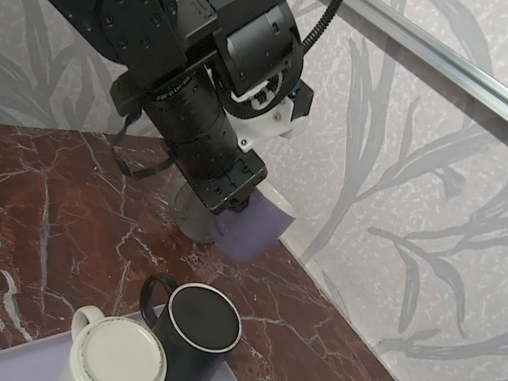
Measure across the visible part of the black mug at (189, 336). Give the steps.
Real span ≈ 7.9 cm
Edge pixels: (160, 342), (240, 328)
Span in the image = sqrt((240 - 160)^2 + (342 - 328)^2) = 81 px
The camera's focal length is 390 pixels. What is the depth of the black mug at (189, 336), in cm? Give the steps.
Distance = focal length * real span / span in the image = 390 * 7.9 / 81 = 38.0 cm
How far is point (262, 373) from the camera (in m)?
0.510
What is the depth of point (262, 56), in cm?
28.9
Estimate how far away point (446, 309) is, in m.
0.615
